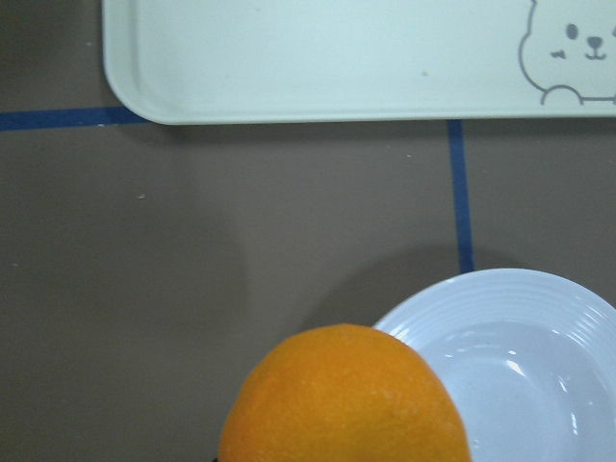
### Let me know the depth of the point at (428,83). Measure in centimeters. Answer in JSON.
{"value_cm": 27.6}

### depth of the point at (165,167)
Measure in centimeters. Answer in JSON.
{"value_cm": 25.3}

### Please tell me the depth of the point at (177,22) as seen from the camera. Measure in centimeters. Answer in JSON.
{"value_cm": 25.2}

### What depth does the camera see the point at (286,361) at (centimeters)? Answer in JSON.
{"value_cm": 16.7}

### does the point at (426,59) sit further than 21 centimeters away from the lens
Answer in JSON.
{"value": true}

